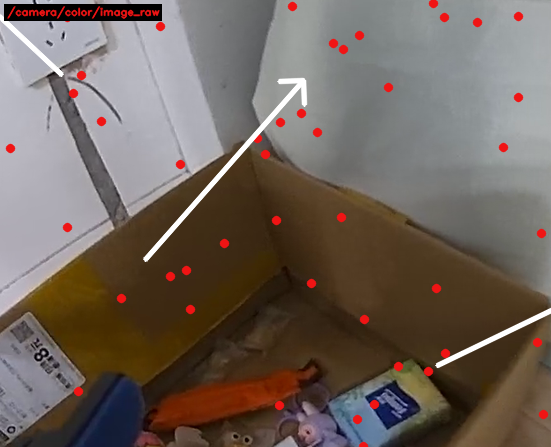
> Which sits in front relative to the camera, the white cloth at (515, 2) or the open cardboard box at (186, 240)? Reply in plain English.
The white cloth is nearer.
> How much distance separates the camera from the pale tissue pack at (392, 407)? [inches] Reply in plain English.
About 12.2 in from the camera.
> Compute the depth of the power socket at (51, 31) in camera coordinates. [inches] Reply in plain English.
I'd say 14.3 in.
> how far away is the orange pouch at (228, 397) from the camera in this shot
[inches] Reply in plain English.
Roughly 13.6 in from the viewpoint.
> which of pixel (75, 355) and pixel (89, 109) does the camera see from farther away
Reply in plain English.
Probably pixel (89, 109).
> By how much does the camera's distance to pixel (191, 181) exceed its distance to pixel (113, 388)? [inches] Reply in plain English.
Close to 9.3 in.
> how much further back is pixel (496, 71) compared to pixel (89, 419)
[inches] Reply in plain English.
It's 2.8 in deeper.
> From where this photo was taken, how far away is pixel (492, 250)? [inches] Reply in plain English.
Maybe 9.4 in.
